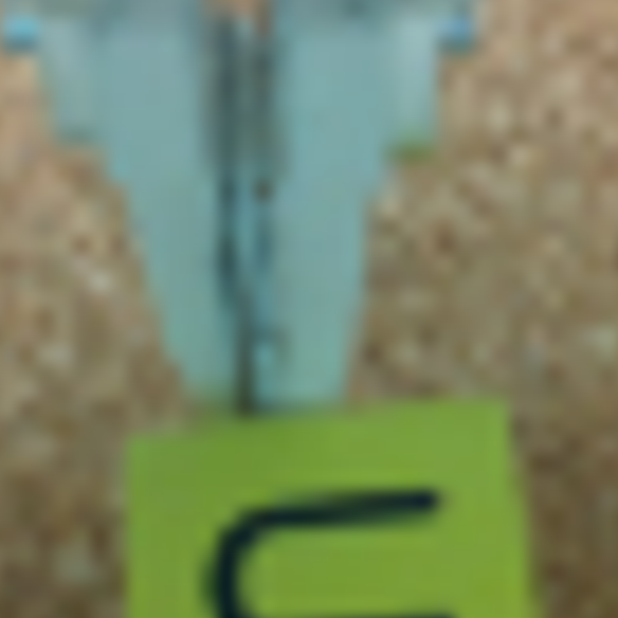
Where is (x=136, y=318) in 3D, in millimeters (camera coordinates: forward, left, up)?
(224, 20, -1)

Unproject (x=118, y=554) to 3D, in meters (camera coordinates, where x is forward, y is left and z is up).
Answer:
(0.207, 0.021, -0.027)

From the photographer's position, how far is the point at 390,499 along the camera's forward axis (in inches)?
6.39

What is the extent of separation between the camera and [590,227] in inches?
9.02

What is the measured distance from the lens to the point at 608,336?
0.220 metres

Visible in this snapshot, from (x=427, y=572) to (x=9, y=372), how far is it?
7.8 cm

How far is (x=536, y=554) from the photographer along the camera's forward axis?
205mm

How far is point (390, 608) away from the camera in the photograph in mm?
158

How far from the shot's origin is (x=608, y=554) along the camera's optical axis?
0.671ft

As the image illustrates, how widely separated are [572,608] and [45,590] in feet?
0.184

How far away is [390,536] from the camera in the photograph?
161 millimetres

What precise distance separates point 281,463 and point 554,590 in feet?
0.163

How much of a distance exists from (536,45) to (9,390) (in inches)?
3.20

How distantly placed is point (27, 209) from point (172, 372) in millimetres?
31

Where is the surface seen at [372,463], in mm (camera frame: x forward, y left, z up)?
(164, -5, -13)

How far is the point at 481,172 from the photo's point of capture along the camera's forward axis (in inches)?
9.23

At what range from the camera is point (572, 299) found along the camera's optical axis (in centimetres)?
22.3
